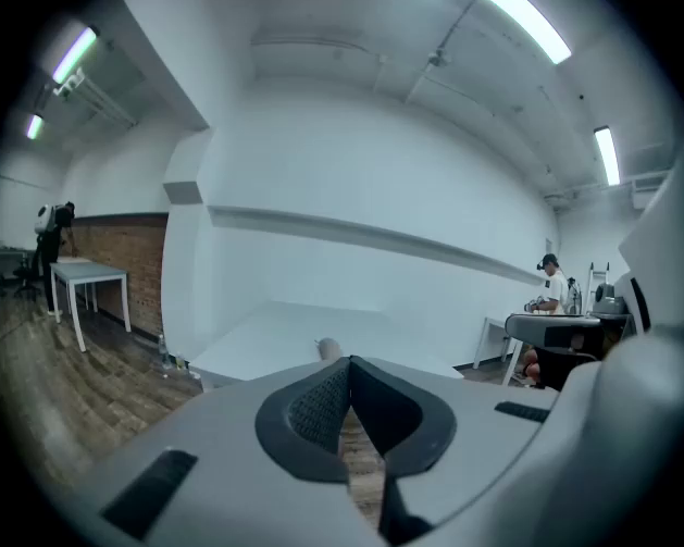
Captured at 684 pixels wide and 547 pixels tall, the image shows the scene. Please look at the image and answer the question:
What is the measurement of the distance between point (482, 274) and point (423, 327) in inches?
40.51

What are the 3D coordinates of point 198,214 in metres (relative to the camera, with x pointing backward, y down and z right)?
(-1.061, -0.480, -1.176)

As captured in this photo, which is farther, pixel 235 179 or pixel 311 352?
pixel 235 179

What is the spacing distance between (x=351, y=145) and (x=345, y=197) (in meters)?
0.512

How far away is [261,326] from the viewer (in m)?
0.817

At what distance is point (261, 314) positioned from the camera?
39.00 inches

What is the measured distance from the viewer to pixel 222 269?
1283mm

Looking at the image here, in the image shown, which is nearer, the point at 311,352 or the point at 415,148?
the point at 311,352

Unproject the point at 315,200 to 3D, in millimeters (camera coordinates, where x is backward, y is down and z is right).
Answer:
(-1211, -569, -205)

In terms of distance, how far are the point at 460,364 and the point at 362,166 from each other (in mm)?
2574

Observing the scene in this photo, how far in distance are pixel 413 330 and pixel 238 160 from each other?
227.6 centimetres

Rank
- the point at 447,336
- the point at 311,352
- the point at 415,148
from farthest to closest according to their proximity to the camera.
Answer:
the point at 447,336 → the point at 415,148 → the point at 311,352

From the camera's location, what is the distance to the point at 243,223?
127.9 centimetres

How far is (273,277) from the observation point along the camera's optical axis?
4.422ft

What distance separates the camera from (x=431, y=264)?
1529 mm

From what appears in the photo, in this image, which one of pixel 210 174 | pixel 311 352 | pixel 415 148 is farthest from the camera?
pixel 415 148

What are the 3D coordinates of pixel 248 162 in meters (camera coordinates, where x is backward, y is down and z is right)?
(-1.113, -0.922, -0.781)

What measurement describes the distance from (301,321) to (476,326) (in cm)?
213.7

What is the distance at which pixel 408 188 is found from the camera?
1.306m

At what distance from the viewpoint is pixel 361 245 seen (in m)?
1.425

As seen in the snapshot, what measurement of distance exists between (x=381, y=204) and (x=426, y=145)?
2.988 feet

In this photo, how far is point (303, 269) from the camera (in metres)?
1.376

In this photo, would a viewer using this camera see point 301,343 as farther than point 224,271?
No
